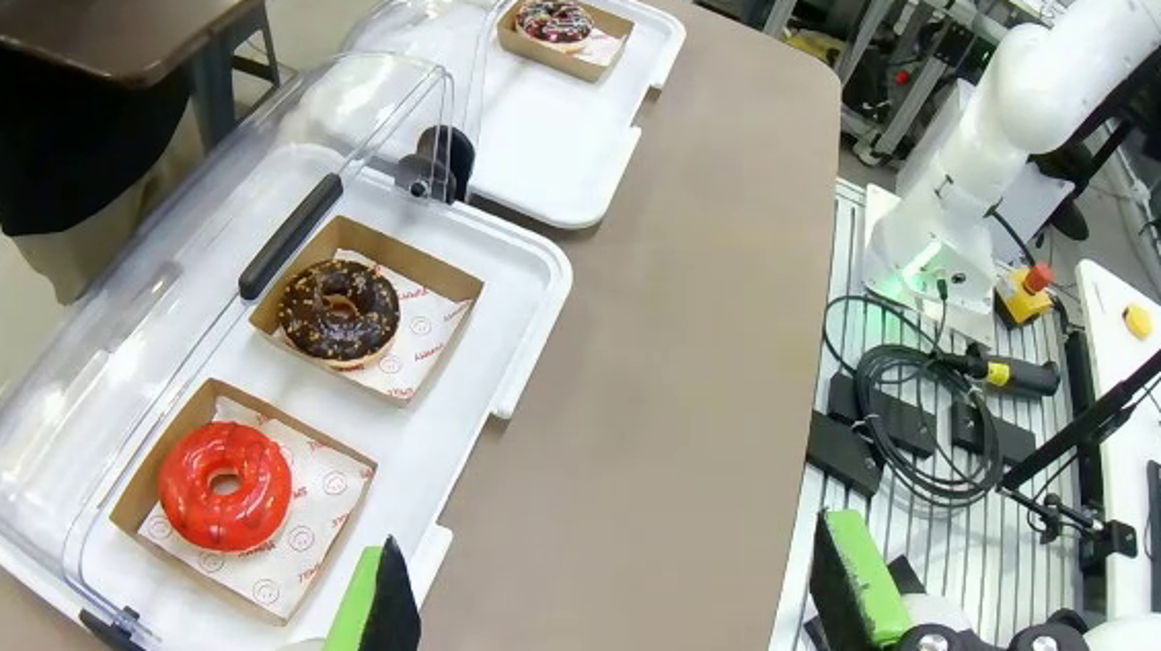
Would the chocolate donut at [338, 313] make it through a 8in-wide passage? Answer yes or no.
yes
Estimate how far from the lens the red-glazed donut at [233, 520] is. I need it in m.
0.440
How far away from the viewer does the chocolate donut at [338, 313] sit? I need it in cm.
55.7
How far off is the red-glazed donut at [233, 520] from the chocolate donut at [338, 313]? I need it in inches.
7.2
